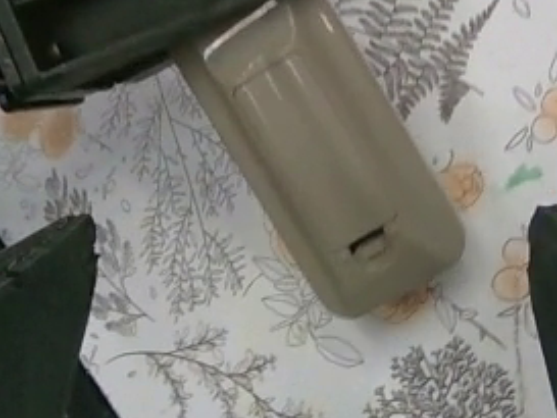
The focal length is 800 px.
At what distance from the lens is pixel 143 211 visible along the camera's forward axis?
0.360 meters

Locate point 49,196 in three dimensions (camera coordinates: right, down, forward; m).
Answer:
(-0.113, -0.007, 0.404)

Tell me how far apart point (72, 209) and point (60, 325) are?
26.5 centimetres

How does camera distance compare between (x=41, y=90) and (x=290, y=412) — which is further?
(x=290, y=412)

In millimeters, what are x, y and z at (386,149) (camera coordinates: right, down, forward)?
(31, -17, 231)

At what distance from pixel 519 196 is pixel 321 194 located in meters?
0.070

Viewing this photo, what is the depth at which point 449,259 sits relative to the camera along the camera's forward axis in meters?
0.237

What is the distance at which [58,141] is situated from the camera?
41.2cm

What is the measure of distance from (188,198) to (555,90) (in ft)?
0.525

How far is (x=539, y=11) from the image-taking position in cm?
26.8

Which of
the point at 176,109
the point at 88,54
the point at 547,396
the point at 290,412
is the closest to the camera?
the point at 88,54

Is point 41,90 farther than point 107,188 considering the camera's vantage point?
No

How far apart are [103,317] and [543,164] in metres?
0.200

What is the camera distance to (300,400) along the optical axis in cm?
28.6

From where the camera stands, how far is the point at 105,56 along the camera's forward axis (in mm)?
215

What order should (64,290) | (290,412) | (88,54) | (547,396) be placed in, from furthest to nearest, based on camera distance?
(290,412), (547,396), (88,54), (64,290)

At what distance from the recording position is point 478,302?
25.6cm

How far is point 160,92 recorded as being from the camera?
14.78 inches

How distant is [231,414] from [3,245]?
17.8 centimetres

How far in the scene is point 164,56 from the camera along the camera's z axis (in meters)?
0.250

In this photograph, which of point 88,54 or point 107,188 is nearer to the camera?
point 88,54

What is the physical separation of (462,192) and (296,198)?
2.66 inches

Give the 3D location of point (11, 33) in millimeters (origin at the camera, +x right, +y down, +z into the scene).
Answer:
(-70, -46, 211)
